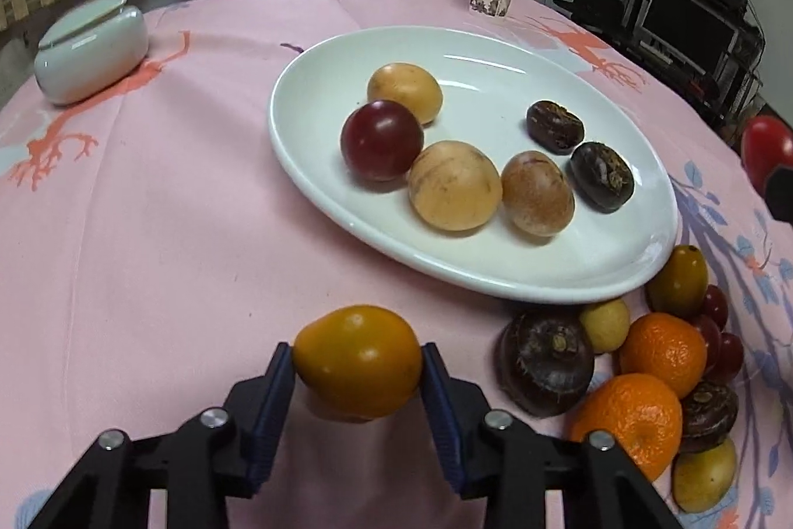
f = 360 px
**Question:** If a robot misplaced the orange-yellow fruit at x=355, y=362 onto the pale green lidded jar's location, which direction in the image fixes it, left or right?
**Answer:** Right.

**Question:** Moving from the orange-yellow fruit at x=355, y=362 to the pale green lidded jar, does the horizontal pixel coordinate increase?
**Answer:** No.

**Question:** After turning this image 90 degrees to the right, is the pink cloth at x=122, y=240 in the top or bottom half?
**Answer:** Top.

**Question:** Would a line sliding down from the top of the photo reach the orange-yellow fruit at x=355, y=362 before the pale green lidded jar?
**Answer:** No.

